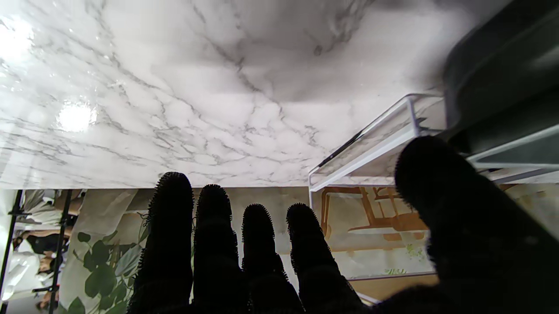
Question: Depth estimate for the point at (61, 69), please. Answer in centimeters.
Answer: 15.5 cm

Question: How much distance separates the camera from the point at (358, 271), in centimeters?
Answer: 69.2 cm

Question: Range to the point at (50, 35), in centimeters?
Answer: 13.0 cm

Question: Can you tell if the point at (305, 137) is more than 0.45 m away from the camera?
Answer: no

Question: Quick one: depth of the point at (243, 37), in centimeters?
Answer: 13.7 cm

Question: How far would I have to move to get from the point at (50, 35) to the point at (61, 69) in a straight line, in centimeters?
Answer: 3.2 cm

